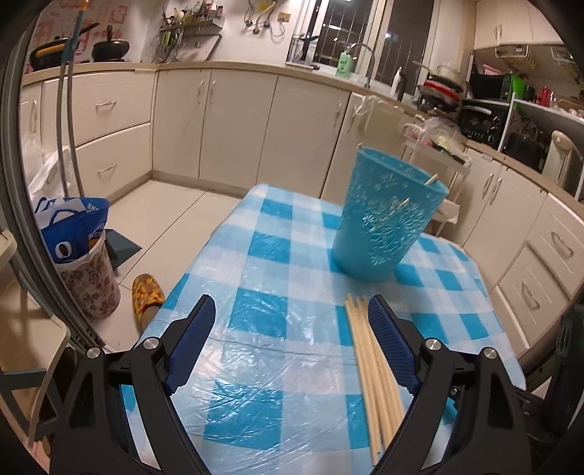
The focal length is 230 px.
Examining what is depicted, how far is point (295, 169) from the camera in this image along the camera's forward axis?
3.960 ft

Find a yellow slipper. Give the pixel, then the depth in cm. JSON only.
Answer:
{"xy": [145, 292], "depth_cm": 54.7}

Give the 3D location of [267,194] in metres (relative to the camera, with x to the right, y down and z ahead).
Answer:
(-0.047, -0.086, 0.449)

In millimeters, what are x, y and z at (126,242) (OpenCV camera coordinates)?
(-724, 23, 803)

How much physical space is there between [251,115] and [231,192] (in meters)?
0.48

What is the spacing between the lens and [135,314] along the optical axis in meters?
0.53

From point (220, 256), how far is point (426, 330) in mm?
294

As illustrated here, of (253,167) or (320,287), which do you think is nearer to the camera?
(320,287)

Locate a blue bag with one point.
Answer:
(74, 234)

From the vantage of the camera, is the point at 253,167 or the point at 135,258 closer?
the point at 135,258

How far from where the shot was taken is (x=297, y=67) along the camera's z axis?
1.32m

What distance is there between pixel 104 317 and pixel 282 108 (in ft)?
3.94

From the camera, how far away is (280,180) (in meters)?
1.25

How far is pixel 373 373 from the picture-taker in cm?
18.5

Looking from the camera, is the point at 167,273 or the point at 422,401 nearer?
the point at 422,401

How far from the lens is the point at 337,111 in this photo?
997mm

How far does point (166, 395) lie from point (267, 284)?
0.21 meters

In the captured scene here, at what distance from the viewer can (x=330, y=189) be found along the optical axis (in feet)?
4.07

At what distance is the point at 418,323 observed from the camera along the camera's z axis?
0.834 ft
